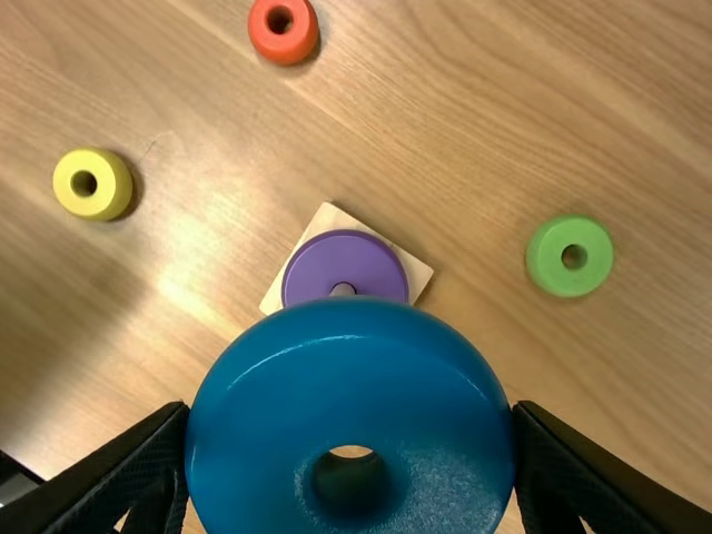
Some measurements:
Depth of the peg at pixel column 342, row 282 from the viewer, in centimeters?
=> From where the picture was taken, the peg at pixel column 342, row 282 is about 25.8 cm away.
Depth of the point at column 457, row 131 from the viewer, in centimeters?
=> From where the picture was taken, the point at column 457, row 131 is about 28.4 cm away.
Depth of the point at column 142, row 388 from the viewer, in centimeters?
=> From where the picture was taken, the point at column 142, row 388 is about 31.3 cm away.
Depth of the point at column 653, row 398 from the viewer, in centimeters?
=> From where the picture was taken, the point at column 653, row 398 is about 29.9 cm away.
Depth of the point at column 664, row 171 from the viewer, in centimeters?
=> From where the picture was taken, the point at column 664, row 171 is about 28.1 cm away.
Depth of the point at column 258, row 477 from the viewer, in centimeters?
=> From where the picture was taken, the point at column 258, row 477 is about 8.1 cm away.
